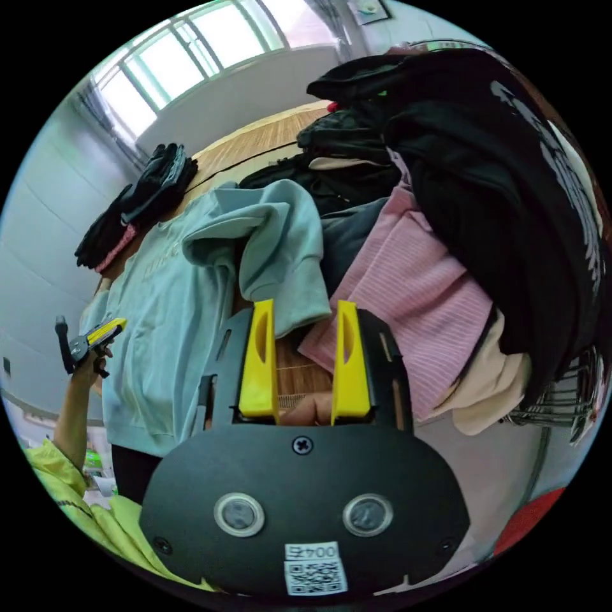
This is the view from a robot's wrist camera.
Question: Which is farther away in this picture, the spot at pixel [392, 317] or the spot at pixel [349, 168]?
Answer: The spot at pixel [349, 168]

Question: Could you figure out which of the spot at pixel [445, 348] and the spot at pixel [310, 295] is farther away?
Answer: The spot at pixel [310, 295]

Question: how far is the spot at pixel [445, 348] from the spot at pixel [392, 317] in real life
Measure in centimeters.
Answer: Approx. 5.3 cm

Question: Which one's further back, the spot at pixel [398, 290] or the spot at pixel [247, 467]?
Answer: The spot at pixel [398, 290]

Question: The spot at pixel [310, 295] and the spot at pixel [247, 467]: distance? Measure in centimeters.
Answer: Approx. 13.8 cm

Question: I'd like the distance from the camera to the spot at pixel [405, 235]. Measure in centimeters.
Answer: Approx. 15.2 cm

